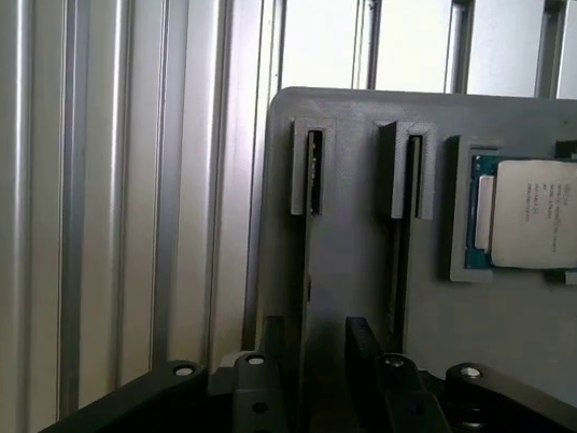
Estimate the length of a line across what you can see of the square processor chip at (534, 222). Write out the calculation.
Actual span ≈ 4.2 cm
Opposite edges: (533, 268), (537, 160)
Span in the image = √((537 − 533)² + (268 − 160)²) = 108 px
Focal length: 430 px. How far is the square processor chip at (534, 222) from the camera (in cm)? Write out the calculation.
Depth = focal length × actual span ÷ span in the image = 430 × 4.2 ÷ 108 = 16.7 cm
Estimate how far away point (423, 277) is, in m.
0.176
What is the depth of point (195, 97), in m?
0.178
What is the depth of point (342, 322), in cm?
17.7
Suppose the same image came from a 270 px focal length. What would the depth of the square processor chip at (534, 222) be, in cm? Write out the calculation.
Depth = focal length × actual span ÷ span in the image = 270 × 4.2 ÷ 108 = 10.5 cm
